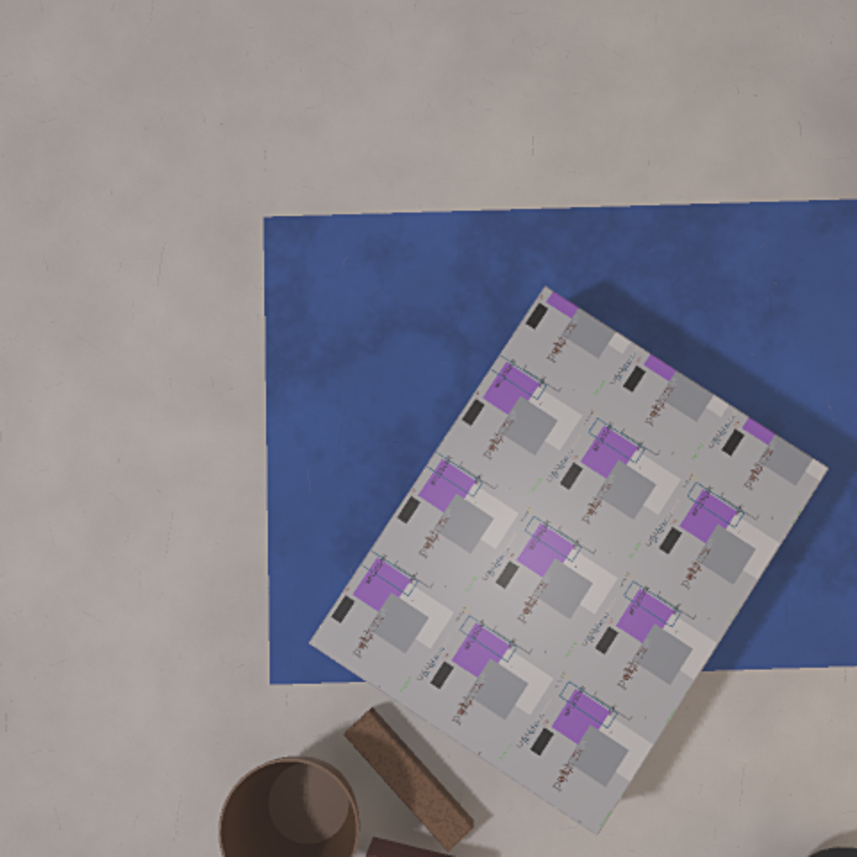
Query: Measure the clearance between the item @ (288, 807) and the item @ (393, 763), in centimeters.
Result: approx. 1.4cm
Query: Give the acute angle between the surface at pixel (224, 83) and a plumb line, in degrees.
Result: approx. 90°
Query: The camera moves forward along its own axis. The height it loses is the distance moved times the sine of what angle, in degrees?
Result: approx. 84°
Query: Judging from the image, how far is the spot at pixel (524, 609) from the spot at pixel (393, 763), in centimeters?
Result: approx. 11.8cm
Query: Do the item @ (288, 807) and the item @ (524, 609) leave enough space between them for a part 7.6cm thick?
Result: no
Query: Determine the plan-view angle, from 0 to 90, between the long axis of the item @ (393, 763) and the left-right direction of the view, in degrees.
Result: approx. 48°
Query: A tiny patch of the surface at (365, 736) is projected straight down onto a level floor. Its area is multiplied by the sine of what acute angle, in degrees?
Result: approx. 90°
